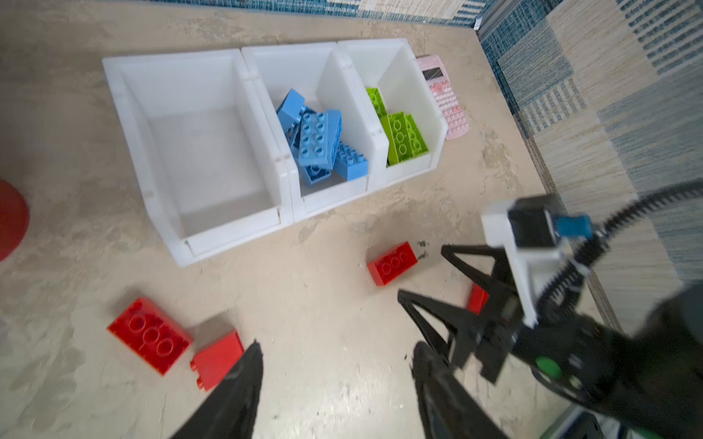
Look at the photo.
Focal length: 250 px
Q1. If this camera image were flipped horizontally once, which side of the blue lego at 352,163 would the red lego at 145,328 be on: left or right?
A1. right

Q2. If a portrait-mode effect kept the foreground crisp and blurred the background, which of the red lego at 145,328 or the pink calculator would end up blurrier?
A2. the pink calculator

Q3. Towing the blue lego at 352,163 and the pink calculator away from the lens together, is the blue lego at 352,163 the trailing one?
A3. yes

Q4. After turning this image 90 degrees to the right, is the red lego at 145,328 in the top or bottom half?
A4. top

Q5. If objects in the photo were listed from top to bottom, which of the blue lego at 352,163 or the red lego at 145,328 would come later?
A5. the red lego

